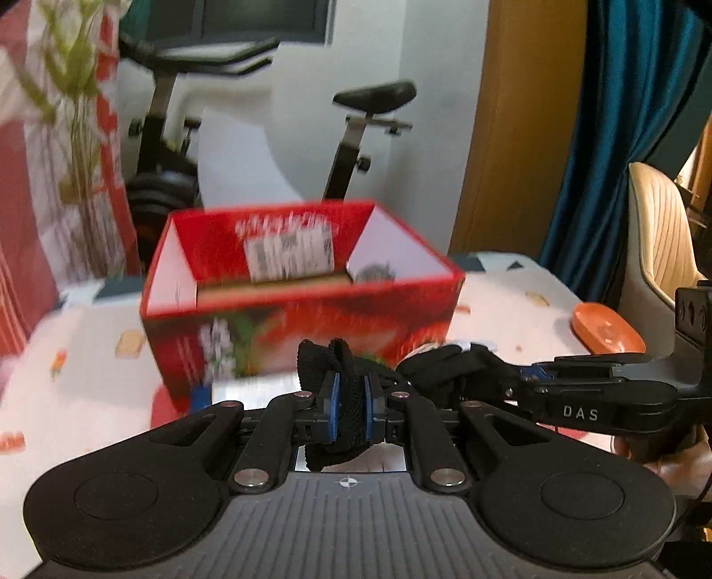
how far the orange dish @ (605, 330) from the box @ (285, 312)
53.6 centimeters
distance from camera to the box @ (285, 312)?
27.1 centimeters
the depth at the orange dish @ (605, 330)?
45.6 centimeters
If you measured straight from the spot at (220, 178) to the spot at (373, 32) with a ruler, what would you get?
78.6 centimeters
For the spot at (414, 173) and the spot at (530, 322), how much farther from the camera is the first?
58.3 centimeters
